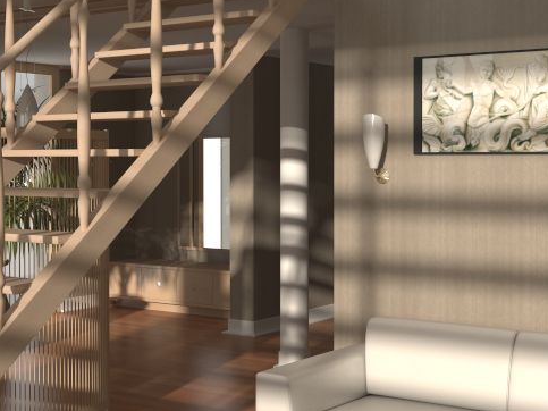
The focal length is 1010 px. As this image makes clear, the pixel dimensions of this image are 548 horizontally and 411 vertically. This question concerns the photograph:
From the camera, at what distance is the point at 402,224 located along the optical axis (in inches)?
202

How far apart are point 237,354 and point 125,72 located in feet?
13.0

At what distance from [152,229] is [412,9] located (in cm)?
601

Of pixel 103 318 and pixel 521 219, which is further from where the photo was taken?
pixel 103 318

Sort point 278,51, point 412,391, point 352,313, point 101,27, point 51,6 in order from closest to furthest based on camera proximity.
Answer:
point 412,391, point 352,313, point 51,6, point 101,27, point 278,51

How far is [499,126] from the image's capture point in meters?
4.78

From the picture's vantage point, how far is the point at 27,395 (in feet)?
20.8

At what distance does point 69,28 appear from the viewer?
277 inches

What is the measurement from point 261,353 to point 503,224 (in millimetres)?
3323

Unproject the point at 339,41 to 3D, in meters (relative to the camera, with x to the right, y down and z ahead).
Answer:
(0.35, -0.87, 5.29)

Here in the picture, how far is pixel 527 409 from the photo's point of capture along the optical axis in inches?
167

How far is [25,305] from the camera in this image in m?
3.64

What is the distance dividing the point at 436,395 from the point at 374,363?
1.10 ft

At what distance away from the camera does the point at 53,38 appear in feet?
24.8

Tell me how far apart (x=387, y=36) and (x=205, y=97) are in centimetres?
118

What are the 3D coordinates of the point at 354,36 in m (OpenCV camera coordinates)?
(0.42, -0.88, 5.24)

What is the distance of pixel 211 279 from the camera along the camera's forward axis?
9.41 m

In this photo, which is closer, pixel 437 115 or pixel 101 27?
pixel 437 115

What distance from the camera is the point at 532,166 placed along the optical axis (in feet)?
15.5

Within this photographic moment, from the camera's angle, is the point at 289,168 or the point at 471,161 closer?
the point at 471,161

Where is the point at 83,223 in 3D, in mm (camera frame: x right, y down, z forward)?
(-738, 68, 3897)

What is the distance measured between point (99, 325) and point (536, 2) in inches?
112

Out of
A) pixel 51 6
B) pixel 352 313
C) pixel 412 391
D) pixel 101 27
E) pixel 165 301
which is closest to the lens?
pixel 412 391
